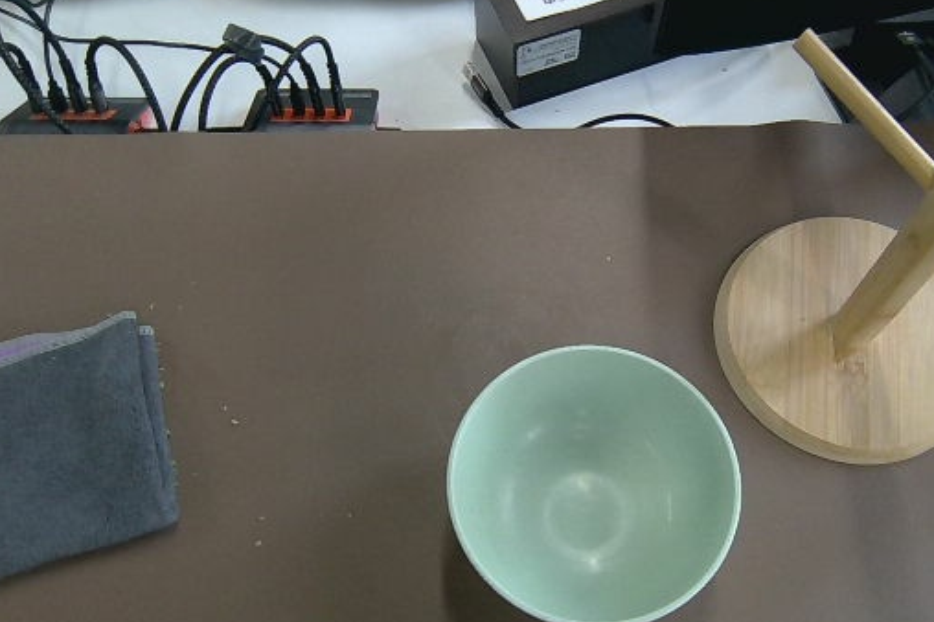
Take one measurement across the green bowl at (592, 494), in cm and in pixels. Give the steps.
True size ≈ 13.3 cm
Opposite edges: (447, 488), (740, 488)
Apparent size = 740 - 447 = 293 px
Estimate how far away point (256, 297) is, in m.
0.481
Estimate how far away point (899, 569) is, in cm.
43.3
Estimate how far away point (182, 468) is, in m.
0.441
